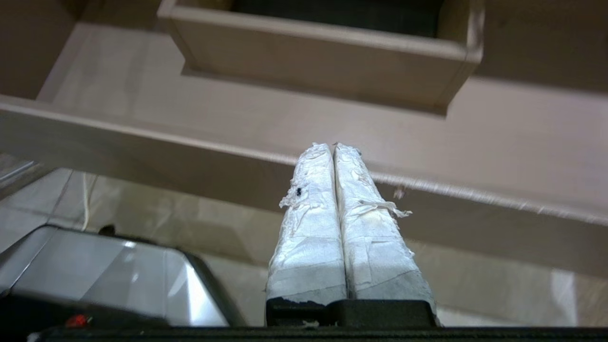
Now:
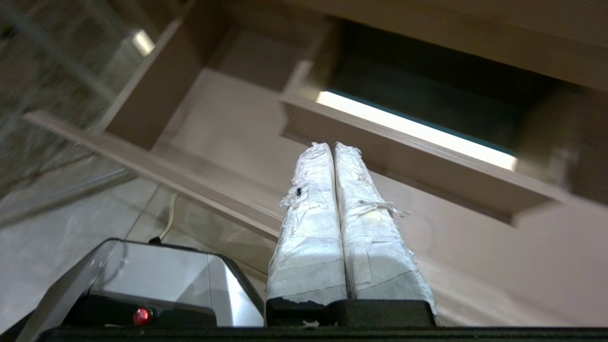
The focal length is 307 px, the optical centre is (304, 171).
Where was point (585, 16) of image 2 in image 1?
out of view
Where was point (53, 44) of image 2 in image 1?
out of view
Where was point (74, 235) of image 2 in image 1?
out of view
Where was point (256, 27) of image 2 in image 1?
out of view
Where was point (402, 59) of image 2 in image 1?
out of view
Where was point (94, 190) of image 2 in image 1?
out of view
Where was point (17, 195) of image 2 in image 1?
out of view
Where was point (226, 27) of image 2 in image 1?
out of view
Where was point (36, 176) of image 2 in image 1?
out of view
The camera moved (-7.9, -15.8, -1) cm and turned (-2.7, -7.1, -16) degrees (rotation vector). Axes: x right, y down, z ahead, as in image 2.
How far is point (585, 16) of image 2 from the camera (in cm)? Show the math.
Same point in image 1: out of view, so can't triangulate
Depth ≈ 26.4 cm
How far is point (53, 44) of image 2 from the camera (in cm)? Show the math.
Same point in image 1: out of view, so can't triangulate
Depth ≈ 91.0 cm
